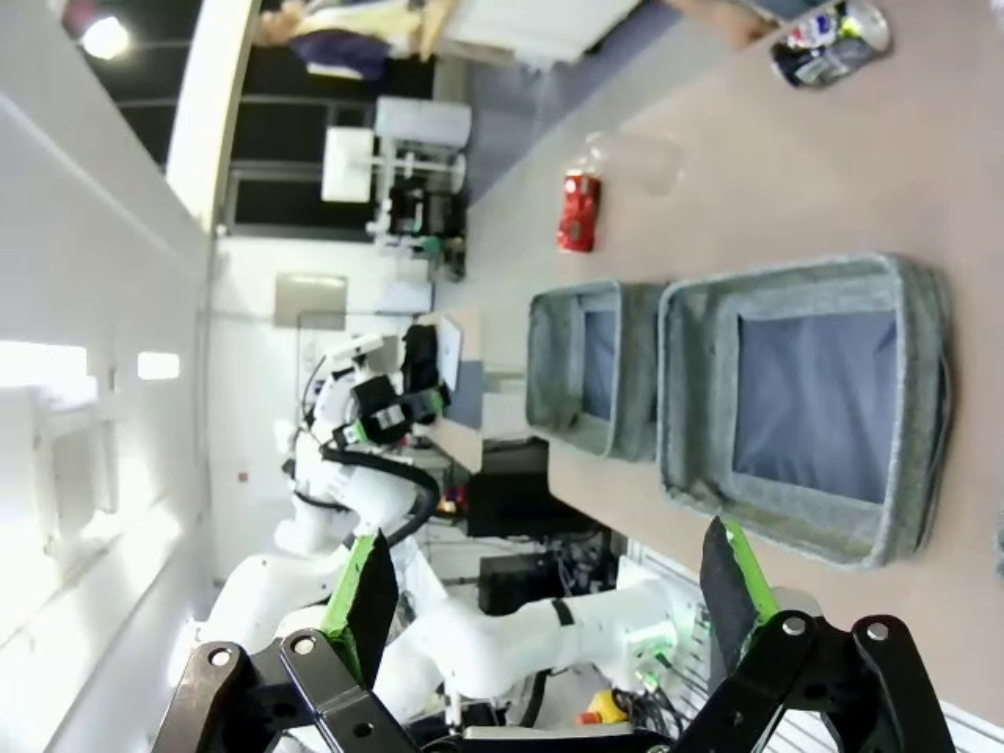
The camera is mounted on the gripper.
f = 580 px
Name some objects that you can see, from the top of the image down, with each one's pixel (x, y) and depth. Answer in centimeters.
1. black soda can: [836, 40]; 35.7 cm
2. clear plastic cup: [651, 165]; 67.3 cm
3. gray fabric basket: [592, 358]; 88.2 cm
4. gray fabric basket: [807, 407]; 47.0 cm

